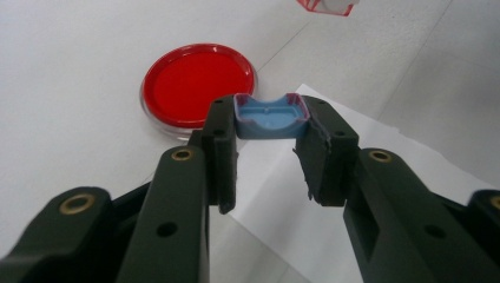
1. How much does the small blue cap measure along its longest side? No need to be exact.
2cm
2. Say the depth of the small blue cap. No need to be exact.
8cm
